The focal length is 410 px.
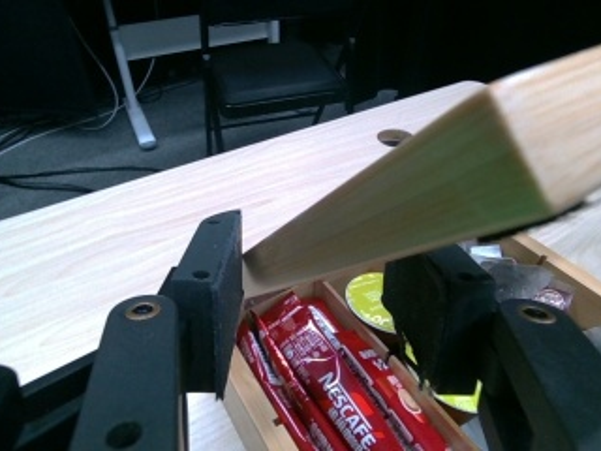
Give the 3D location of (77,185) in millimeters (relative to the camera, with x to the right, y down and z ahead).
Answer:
(-842, -153, 1497)

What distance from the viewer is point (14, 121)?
6.049 feet

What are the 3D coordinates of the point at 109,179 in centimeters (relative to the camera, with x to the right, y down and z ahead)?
(-73.4, -17.7, 153.1)

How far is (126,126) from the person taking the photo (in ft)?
6.063

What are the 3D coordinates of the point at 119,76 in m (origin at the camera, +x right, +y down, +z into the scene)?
(-0.887, -0.730, 1.945)

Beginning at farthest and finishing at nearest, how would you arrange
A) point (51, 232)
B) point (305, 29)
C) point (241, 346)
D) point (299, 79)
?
point (305, 29) → point (299, 79) → point (51, 232) → point (241, 346)

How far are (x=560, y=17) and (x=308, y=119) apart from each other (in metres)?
0.976

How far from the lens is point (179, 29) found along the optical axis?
194.6 centimetres

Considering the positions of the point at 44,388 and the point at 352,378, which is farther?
the point at 352,378

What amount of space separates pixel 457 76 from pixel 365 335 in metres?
1.527

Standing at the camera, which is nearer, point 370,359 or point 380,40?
point 370,359

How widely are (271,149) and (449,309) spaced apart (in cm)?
46.7

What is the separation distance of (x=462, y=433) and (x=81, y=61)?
5.745 ft

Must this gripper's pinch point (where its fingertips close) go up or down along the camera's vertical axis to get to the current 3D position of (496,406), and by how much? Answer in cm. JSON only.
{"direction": "down", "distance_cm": 2.3}

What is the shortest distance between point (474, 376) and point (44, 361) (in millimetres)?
314

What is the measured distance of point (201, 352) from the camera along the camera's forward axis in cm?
7.6

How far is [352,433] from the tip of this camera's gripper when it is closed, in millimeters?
115

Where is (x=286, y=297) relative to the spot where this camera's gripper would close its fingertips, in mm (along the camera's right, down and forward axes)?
(-13, 37, 136)

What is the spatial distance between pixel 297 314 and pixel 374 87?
168.3 cm

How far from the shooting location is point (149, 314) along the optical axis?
0.067 metres

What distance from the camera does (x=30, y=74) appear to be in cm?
154.6

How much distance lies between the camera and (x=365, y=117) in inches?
23.26

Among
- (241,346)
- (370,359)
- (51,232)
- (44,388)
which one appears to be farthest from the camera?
(51,232)

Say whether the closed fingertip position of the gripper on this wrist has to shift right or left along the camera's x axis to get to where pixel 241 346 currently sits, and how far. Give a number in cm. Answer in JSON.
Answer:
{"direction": "left", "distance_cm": 3.9}

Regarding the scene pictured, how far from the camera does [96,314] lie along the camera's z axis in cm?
32.2

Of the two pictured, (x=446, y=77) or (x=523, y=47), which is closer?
(x=523, y=47)

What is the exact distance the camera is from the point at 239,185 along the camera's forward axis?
461 mm
